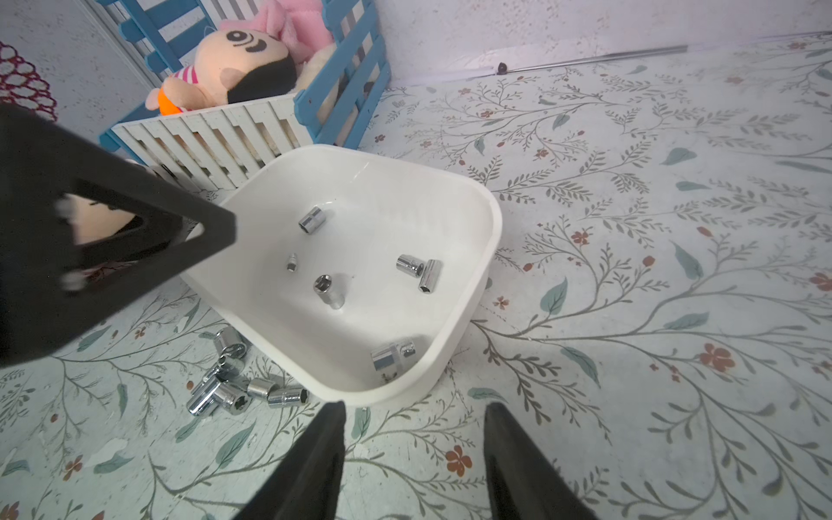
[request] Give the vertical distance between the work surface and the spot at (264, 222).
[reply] 1.1 inches.
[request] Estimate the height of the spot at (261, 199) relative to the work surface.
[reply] 1.9 inches.
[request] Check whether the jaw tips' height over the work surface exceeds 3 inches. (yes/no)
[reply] Yes.
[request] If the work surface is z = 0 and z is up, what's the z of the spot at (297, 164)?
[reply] 2.2 inches.
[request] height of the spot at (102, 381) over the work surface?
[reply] 0.0 inches.
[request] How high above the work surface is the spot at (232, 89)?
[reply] 4.1 inches.
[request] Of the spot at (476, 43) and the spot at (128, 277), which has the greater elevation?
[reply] The spot at (128, 277).
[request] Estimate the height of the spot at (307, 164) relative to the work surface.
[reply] 2.1 inches.
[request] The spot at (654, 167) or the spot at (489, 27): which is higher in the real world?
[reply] The spot at (489, 27).
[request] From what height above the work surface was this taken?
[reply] 8.2 inches.
